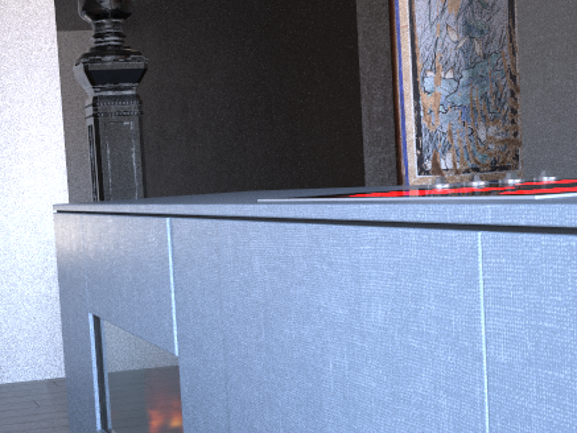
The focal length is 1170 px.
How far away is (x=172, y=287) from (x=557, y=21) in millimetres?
3381

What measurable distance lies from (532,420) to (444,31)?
17.2 ft

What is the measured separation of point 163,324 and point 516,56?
4407mm

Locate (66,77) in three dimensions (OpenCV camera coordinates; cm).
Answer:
(-214, -135, 1129)

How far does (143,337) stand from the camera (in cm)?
230

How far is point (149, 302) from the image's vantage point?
2.22m

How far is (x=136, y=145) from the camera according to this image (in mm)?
3592

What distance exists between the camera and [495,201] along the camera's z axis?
41.5 inches

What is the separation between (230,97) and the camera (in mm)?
8011

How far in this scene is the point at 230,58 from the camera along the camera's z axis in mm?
7951

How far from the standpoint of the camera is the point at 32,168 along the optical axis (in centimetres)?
540

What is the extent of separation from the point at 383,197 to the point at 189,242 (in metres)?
0.64

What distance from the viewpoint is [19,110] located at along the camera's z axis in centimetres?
538

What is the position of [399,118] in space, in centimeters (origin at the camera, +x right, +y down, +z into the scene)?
(55, -49, 597)

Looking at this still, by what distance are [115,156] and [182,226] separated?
5.47 feet

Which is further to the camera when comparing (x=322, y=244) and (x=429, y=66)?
(x=429, y=66)

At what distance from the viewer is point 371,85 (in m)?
5.97

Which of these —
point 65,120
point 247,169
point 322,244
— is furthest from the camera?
point 65,120

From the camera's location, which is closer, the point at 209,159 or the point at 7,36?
the point at 7,36

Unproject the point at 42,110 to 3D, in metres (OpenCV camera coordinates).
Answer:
(-1.14, -0.50, 5.41)

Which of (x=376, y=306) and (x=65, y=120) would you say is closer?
(x=376, y=306)

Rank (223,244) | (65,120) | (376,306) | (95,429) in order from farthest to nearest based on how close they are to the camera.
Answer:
(65,120)
(95,429)
(223,244)
(376,306)

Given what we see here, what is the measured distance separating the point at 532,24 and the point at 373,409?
420 centimetres
